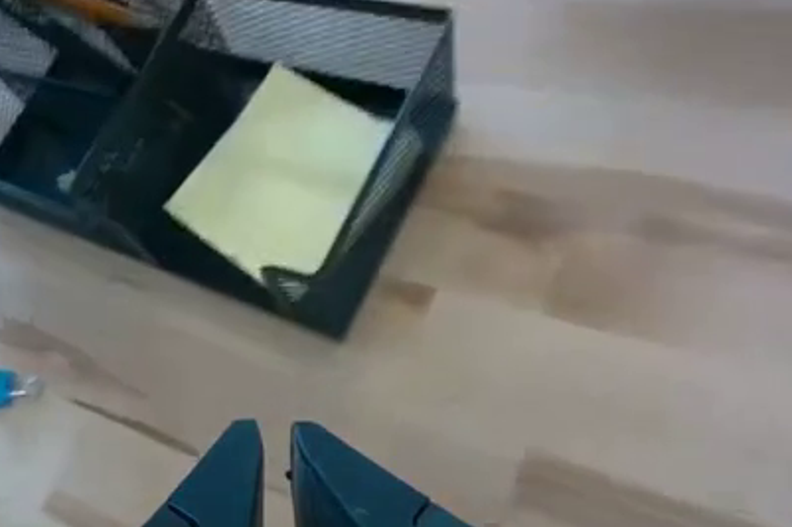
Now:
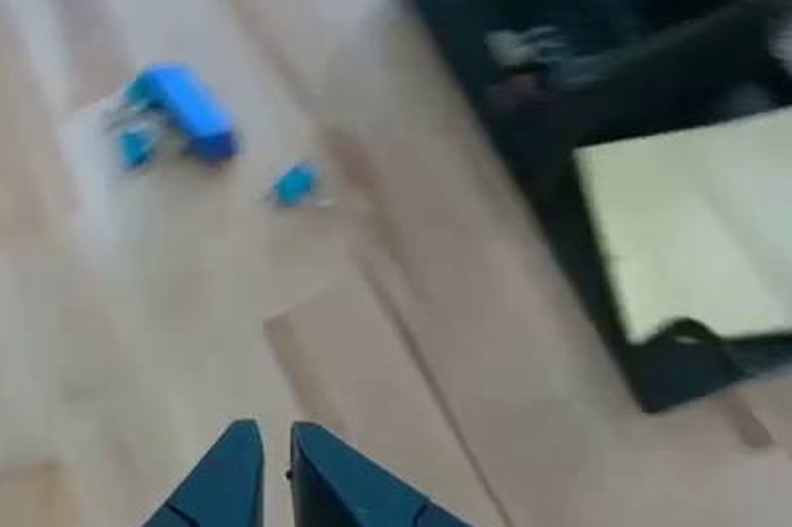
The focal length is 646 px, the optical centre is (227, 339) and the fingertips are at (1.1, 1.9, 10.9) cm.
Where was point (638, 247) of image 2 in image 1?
[242, 234]
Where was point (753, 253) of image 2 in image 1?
[313, 179]
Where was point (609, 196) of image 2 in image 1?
[202, 218]
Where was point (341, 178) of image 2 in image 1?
[31, 356]
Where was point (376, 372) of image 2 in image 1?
[143, 472]
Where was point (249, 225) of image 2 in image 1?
out of view
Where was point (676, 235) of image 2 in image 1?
[256, 206]
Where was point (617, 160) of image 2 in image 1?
[191, 191]
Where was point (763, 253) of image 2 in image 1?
[319, 174]
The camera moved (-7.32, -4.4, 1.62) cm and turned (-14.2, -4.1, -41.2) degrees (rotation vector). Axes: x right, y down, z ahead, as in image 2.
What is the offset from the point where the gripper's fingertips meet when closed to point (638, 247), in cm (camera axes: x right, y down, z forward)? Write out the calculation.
In image 1: (242, 234)
Lens distortion: small
Without the rotation = (242, 234) rotated by (14.2, 4.1, 41.2) degrees = (416, 129)
Shift in x = 416 - 638 = -222 px
Pixels from centre = 416 - 227 = 189 px
Depth = (focal length × move right - pixels from centre × move ahead) / shift = (646 × (-7.32) - 189 × 1.62) / (-222) = (-4728.72 - 306.18) / (-222) = -5034.9 / (-222) = 22.7 cm
Right of the camera ≈ 14.6 cm
Down from the camera ≈ -3.3 cm
From the fingertips = (right, down, depth) - fingertips = (14.6, -3.3, 22.7) - (1.1, 1.9, 10.9) = (13.5, -5.2, 11.8) cm
Between the fingers? no
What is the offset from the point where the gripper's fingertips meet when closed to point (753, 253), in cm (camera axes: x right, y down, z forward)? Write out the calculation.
In image 1: (313, 179)
Lens distortion: small
Without the rotation = (313, 179) rotated by (14.2, 4.1, 41.2) degrees = (517, 132)
Shift in x = 517 - 753 = -236 px
Pixels from centre = 517 - 227 = 290 px
Depth = (focal length × move right - pixels from centre × move ahead) / shift = (646 × (-7.32) - 290 × 1.62) / (-236) = (-4728.72 - 469.8) / (-236) = -5198.52 / (-236) = 22.0 cm
Right of the camera ≈ 18.2 cm
Down from the camera ≈ -3.0 cm
From the fingertips = (right, down, depth) - fingertips = (18.2, -3.0, 22.0) - (1.1, 1.9, 10.9) = (17.1, -4.9, 11.1) cm
Between the fingers? no
